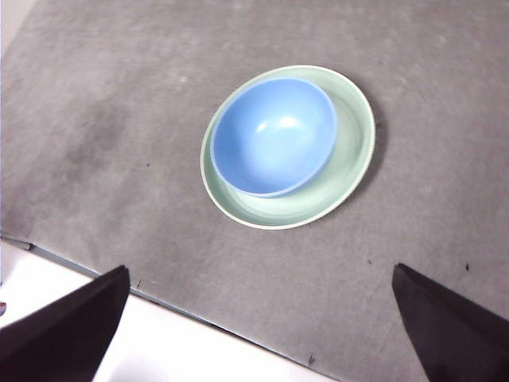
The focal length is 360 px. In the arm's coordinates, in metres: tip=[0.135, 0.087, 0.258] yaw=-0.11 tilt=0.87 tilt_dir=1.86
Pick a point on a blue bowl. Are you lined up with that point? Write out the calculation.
Blue bowl: pixel (272, 135)
Going straight down, the gripper lands at: (371, 322)
Error right in the image ≈ -0.091 m
Error up in the image ≈ 0.214 m
Image right, in the arm's axes = (cos(yaw), sin(yaw)) = (cos(-0.11), sin(-0.11)) = (0.994, -0.110)
Image up, in the arm's axes = (-sin(yaw), cos(yaw)) = (0.110, 0.994)
Move = error right × image right + error up × image up = -0.091 × (0.994, -0.110) + 0.214 × (0.110, 0.994) = (-0.067, 0.223) m
Target = tip + move = (0.135, 0.087) + (-0.067, 0.223) = (0.068, 0.310) m
Length of the move = √((-0.067)² + 0.223²) = 0.233 m
Lined up (within 0.02 m)? 0.233 ≥ 0.02, so no
